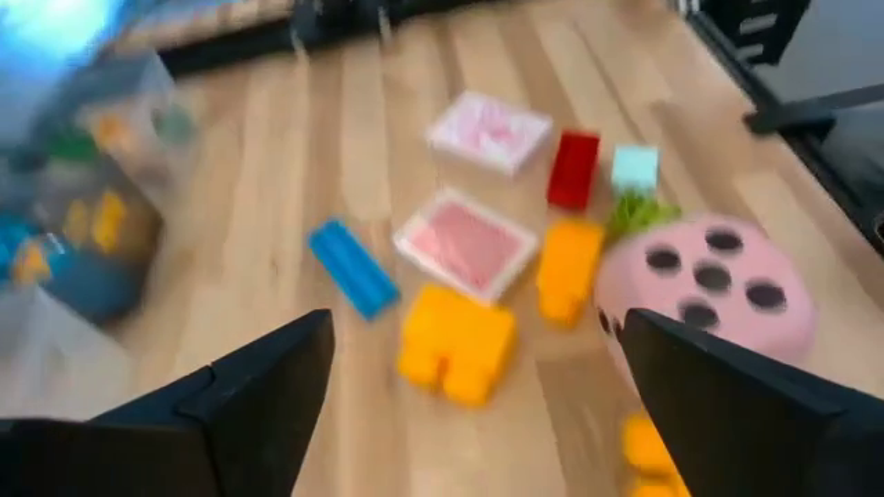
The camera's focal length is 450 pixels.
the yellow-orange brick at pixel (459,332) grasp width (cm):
6.8
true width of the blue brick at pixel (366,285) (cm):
3.3
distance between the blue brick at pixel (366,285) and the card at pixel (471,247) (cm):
8.4
